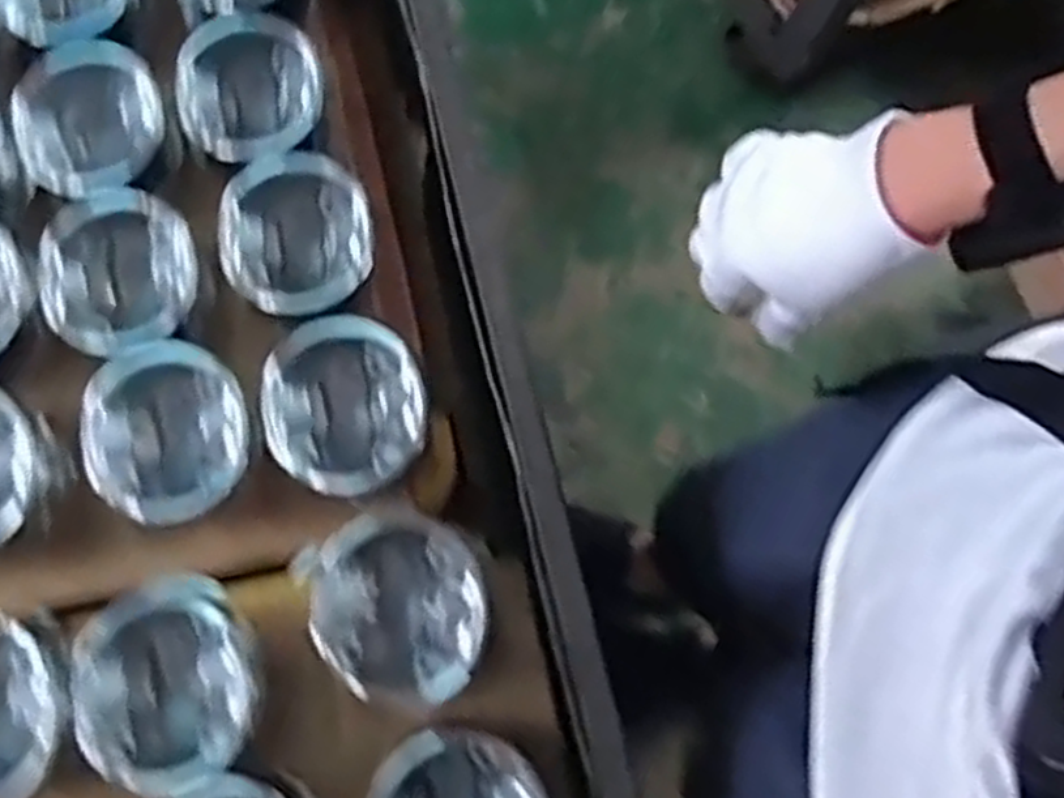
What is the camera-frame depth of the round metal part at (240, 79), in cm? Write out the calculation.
Edges: (243, 13), (243, 165)
Real span across the view ≈ 11.9 cm
Span in pixels = 165 − 13 = 152 px
Focal length ≈ 1020 px
Depth = focal length × real span ÷ span in pixels = 1020 × 11.9 ÷ 152 = 79.9 cm
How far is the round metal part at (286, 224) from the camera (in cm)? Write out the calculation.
Edges: (296, 150), (296, 319)
Real span across the view ≈ 12.8 cm
Span in pixels = 319 − 150 = 169 px
Depth = focal length × real span ÷ span in pixels = 1020 × 12.8 ÷ 169 = 77.3 cm
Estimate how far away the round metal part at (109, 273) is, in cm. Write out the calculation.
Edges: (110, 189), (110, 357)
Real span across the view ≈ 12.7 cm
Span in pixels = 357 − 189 = 168 px
Depth = focal length × real span ÷ span in pixels = 1020 × 12.7 ÷ 168 = 77.1 cm
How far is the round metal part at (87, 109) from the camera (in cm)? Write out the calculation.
Edges: (87, 39), (87, 197)
Real span across the view ≈ 12.2 cm
Span in pixels = 197 − 39 = 158 px
Depth = focal length × real span ÷ span in pixels = 1020 × 12.2 ÷ 158 = 78.8 cm
